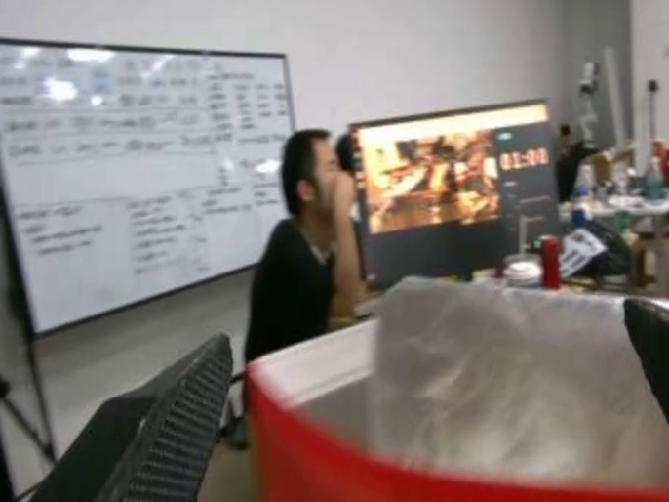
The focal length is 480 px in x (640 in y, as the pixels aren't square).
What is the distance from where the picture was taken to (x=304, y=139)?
1645 millimetres

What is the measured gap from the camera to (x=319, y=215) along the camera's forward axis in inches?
66.24

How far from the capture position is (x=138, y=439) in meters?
0.085

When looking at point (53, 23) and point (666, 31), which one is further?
point (666, 31)

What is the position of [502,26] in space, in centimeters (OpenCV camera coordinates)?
(165.2, -164.4, 460.3)

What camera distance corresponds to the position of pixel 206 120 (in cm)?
252.8

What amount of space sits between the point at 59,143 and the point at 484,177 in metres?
1.739

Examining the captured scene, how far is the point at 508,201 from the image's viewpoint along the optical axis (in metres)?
1.357

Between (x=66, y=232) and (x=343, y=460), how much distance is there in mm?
2211

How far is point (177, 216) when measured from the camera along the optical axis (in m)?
2.424

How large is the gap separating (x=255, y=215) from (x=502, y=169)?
5.445 feet

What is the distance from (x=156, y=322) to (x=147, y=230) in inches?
16.38

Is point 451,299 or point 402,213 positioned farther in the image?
point 402,213

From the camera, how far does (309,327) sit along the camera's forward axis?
5.322ft

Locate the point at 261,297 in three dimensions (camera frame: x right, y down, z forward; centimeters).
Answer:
(-25.1, 12.5, 170.2)

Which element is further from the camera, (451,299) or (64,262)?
(64,262)

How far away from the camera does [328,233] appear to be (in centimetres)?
169.3

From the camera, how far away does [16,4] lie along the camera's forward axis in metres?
2.098

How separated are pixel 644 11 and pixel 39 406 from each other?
5677mm

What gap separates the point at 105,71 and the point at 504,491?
240.5cm

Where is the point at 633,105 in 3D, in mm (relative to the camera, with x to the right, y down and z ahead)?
(3194, -1169, 4826)

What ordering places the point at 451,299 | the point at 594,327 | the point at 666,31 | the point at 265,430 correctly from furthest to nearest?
1. the point at 666,31
2. the point at 451,299
3. the point at 594,327
4. the point at 265,430

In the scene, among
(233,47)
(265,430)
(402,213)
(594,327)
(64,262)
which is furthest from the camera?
(233,47)
